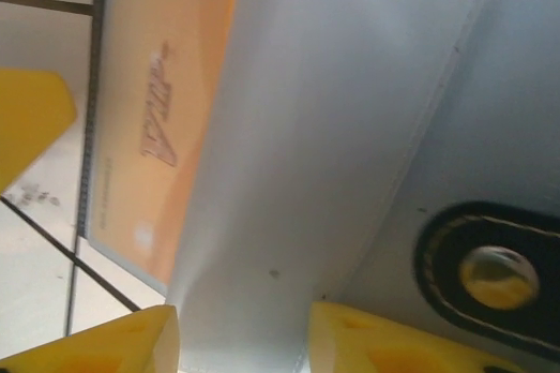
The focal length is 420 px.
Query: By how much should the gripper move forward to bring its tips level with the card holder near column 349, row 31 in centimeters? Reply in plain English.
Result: Around 1.3 cm forward.
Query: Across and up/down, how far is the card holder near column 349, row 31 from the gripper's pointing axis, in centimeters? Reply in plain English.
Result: To center the card holder near column 349, row 31 on the tool axis, the gripper moves 1.9 cm right and 6.0 cm up.
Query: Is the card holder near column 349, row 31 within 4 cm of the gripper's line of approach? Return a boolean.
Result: False
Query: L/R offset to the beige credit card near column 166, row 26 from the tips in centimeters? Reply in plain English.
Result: For the beige credit card near column 166, row 26: 2.1 cm left.
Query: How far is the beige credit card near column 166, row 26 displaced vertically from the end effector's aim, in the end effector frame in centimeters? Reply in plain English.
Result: Target offset 5.6 cm up.
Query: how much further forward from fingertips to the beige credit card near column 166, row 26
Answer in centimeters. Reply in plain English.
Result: That'd be 5.4 cm.
